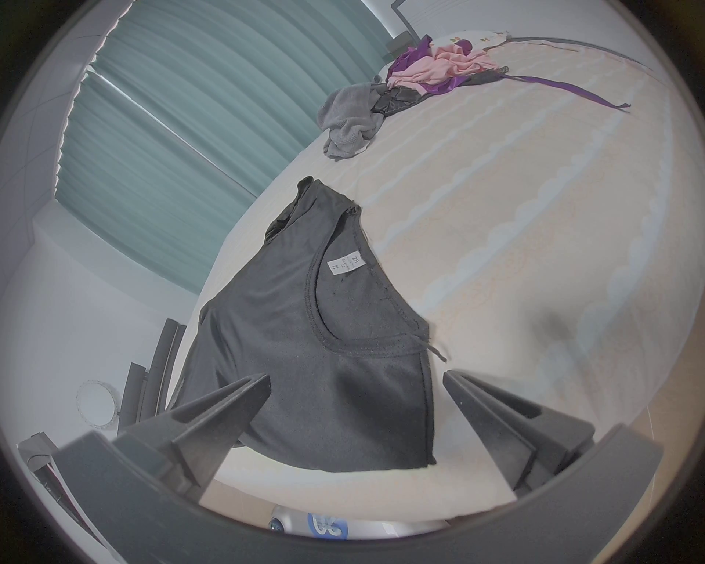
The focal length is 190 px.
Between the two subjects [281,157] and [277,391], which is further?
[281,157]

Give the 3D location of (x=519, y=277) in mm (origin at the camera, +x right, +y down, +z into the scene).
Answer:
(96, -3, 88)

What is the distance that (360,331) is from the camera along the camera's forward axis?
0.448 ft

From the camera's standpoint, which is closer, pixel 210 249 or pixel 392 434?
pixel 392 434

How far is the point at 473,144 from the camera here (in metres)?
0.158

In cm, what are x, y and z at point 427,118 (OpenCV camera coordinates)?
(13.0, -28.0, 24.9)

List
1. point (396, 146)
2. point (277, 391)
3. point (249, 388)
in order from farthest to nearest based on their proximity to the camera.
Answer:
point (396, 146)
point (277, 391)
point (249, 388)

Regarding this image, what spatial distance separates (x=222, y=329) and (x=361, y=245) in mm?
333

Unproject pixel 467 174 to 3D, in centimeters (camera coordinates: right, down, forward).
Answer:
(10.8, -10.0, 14.6)

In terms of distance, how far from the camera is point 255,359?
205mm

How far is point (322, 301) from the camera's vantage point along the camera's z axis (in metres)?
0.181

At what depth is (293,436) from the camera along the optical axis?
122mm

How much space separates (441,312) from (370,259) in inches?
3.25

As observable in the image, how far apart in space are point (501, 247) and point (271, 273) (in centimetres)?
29.4

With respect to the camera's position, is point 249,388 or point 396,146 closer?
point 249,388

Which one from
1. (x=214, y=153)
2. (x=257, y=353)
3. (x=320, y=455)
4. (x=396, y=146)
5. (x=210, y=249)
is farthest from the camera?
(x=210, y=249)

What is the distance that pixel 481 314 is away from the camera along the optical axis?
3.70 inches

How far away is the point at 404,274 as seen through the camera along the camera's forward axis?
141mm

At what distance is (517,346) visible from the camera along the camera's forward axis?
75 millimetres

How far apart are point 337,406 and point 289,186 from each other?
2.147 ft

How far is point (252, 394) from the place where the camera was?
75 mm

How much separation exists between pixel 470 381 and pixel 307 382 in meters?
0.120

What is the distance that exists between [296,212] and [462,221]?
0.293m
